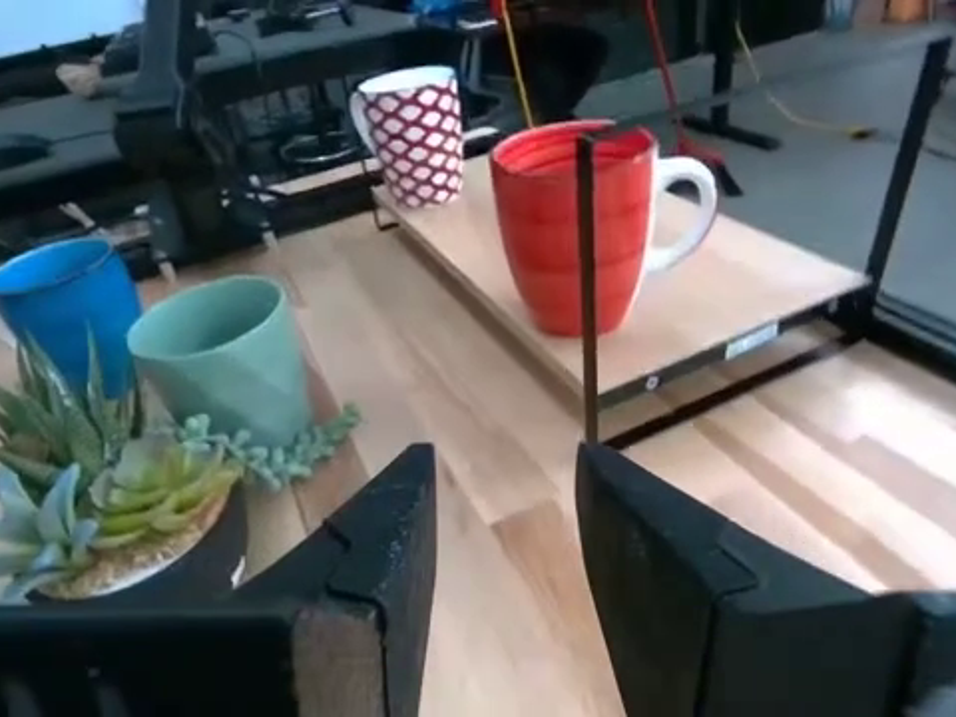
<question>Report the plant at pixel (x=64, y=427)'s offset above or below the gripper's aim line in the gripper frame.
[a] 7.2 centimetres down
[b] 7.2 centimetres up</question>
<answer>[a]</answer>
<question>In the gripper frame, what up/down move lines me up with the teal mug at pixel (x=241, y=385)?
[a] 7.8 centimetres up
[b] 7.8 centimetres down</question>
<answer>[b]</answer>
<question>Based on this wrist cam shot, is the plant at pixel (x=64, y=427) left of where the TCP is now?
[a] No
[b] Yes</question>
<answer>[b]</answer>
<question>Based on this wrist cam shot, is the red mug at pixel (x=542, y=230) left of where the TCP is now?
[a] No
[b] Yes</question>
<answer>[a]</answer>
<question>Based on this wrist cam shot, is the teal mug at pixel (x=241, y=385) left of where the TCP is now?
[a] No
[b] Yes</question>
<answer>[b]</answer>
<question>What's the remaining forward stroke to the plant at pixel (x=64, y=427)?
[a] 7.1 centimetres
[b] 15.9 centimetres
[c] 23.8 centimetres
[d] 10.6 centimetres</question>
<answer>[b]</answer>
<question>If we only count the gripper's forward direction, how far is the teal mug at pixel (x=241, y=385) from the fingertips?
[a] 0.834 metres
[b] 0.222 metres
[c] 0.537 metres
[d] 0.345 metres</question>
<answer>[b]</answer>
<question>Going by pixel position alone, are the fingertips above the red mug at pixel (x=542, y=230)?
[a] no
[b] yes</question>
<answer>[a]</answer>
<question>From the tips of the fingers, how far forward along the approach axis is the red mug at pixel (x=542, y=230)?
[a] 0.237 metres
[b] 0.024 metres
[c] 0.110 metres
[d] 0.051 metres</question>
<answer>[a]</answer>
